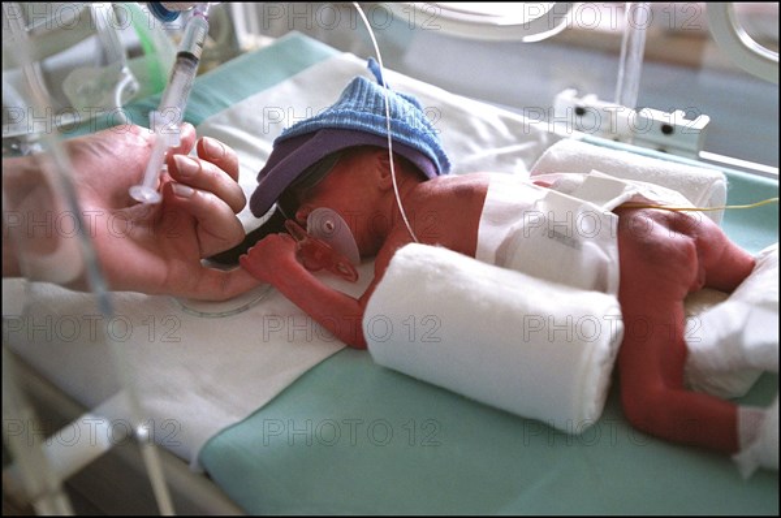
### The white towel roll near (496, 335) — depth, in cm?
58.6 cm

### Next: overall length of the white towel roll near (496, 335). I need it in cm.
11.3 cm

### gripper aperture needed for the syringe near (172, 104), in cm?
1.2 cm

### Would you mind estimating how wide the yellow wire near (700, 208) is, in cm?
0.2 cm

